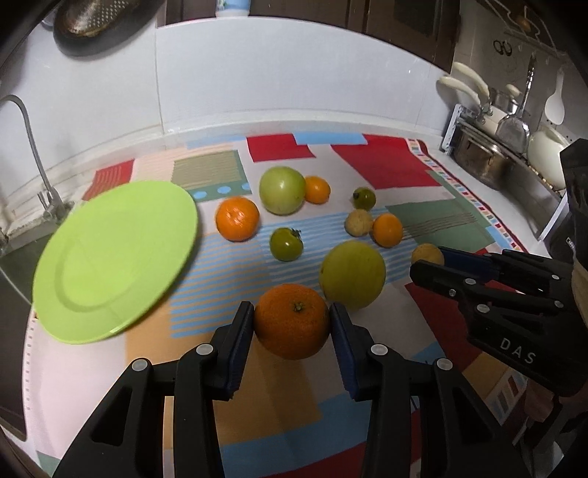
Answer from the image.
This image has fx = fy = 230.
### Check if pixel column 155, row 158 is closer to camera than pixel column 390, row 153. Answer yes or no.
Yes

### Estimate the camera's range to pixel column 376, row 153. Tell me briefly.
39 cm.

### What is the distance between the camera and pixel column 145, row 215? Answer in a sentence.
Pixel column 145, row 215 sits about 22 cm away.

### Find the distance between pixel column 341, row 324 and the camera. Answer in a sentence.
I'd estimate 9 cm.

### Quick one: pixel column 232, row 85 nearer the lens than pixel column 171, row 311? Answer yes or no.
No

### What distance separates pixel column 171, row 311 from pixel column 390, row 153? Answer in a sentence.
My estimate is 46 cm.

